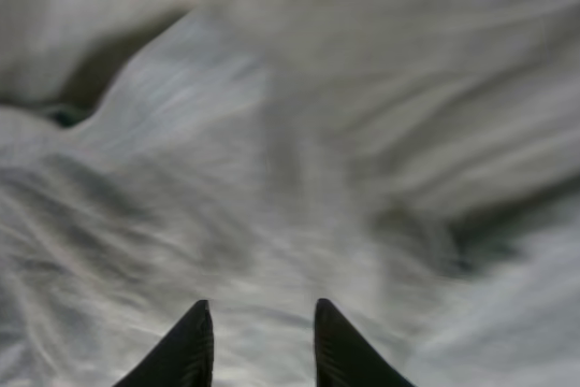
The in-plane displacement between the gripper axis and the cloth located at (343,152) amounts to 26 mm right and 34 mm up.
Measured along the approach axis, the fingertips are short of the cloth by 39 mm.
